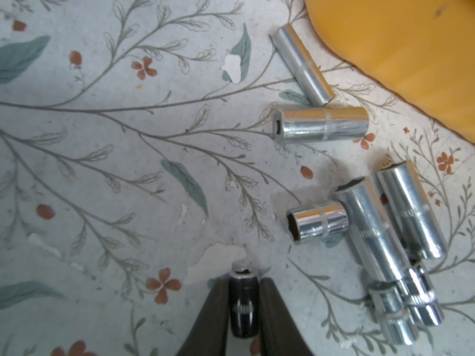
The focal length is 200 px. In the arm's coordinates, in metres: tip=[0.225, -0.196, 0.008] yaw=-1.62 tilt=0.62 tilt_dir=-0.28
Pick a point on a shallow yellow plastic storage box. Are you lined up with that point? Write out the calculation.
Shallow yellow plastic storage box: pixel (459, 55)
Going straight down, the gripper lands at: (248, 288)
Gap right in the picture: about 0.085 m
Gap up in the picture: about 0.095 m
Picture right, in the arm's axes = (cos(yaw), sin(yaw)) = (cos(-1.62), sin(-1.62)) = (-0.049, -0.999)
Picture up, in the arm's axes = (-sin(yaw), cos(yaw)) = (0.999, -0.049)
Move = gap right * picture right + gap up * picture up = 0.085 * (-0.049, -0.999) + 0.095 * (0.999, -0.049) = (0.091, -0.090) m
Target = tip + move = (0.225, -0.196) + (0.091, -0.090) = (0.316, -0.286) m
Length of the move = sqrt(0.091^2 + (-0.090)^2) = 0.128 m
Lined up (within 0.02 m)? 0.128 >= 0.02, so no
